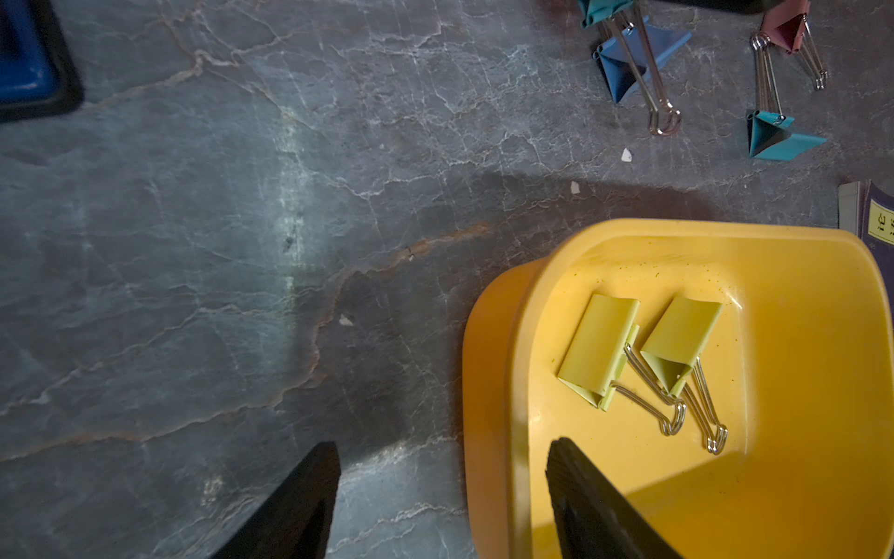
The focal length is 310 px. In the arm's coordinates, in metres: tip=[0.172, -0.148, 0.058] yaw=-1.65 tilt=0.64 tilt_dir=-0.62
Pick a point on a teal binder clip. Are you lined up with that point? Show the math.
Teal binder clip: at (774, 144)
Spot straight below the gripper: (404, 403)
Error right in the picture ≈ 0.280 m
Error up in the picture ≈ 0.153 m
Picture right, in the arm's axes = (cos(yaw), sin(yaw)) = (cos(-1.65), sin(-1.65)) = (-0.079, -0.997)
Picture up, in the arm's axes = (-sin(yaw), cos(yaw)) = (0.997, -0.079)
Move = error right * picture right + error up * picture up = 0.280 * (-0.079, -0.997) + 0.153 * (0.997, -0.079) = (0.130, -0.291) m
Target = tip + move = (0.172, -0.148) + (0.130, -0.291) = (0.302, -0.439) m
Distance to move = sqrt(0.130^2 + (-0.291)^2) = 0.319 m
Lined up (within 0.02 m)? 0.319 >= 0.02, so no
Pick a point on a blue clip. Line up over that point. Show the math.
Blue clip: at (666, 39)
Spot straight below the gripper: (404, 403)
Error right in the picture ≈ 0.158 m
Error up in the picture ≈ 0.193 m
Picture right, in the arm's axes = (cos(yaw), sin(yaw)) = (cos(-1.65), sin(-1.65)) = (-0.079, -0.997)
Picture up, in the arm's axes = (-sin(yaw), cos(yaw)) = (0.997, -0.079)
Move = error right * picture right + error up * picture up = 0.158 * (-0.079, -0.997) + 0.193 * (0.997, -0.079) = (0.180, -0.173) m
Target = tip + move = (0.172, -0.148) + (0.180, -0.173) = (0.352, -0.321) m
Distance to move = sqrt(0.180^2 + (-0.173)^2) = 0.250 m
Already lined up (within 0.02 m)? 0.250 >= 0.02, so no
